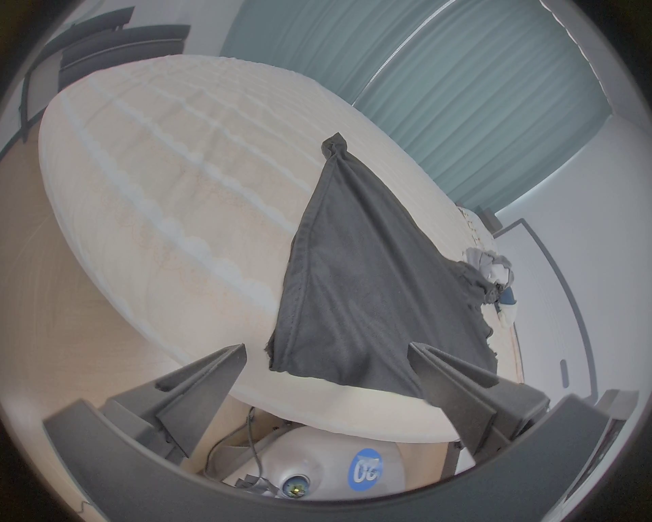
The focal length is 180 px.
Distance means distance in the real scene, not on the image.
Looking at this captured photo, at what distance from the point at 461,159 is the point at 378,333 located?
5.933 ft

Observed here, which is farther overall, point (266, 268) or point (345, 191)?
point (345, 191)

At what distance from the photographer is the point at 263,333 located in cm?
11.8

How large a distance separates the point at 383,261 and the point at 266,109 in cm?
36.3

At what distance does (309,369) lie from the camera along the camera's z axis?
11.8cm

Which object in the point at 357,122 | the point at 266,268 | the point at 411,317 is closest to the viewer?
the point at 266,268

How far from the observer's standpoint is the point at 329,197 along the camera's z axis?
0.759 feet

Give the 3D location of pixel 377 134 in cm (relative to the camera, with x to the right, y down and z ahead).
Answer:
(26.5, -64.0, 75.8)

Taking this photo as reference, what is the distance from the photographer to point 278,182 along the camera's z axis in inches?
7.79

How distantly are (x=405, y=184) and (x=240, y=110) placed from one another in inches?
19.31

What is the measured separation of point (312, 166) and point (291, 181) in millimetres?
71

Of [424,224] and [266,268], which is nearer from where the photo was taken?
[266,268]

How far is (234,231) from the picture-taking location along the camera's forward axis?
0.140 metres

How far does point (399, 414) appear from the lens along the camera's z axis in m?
0.136

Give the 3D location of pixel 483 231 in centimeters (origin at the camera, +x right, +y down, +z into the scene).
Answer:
(110.0, -20.3, 95.4)

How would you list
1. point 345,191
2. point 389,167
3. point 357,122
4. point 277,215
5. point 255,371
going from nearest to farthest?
point 255,371
point 277,215
point 345,191
point 389,167
point 357,122

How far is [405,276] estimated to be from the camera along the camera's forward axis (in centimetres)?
23.5

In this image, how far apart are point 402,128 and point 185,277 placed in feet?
5.754

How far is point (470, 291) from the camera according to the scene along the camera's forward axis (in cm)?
37.1

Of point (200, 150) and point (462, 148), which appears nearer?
point (200, 150)

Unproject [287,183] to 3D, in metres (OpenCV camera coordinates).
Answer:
(-0.046, -0.097, 0.206)

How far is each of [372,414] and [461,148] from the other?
186.0 cm

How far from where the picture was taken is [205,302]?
4.16 inches
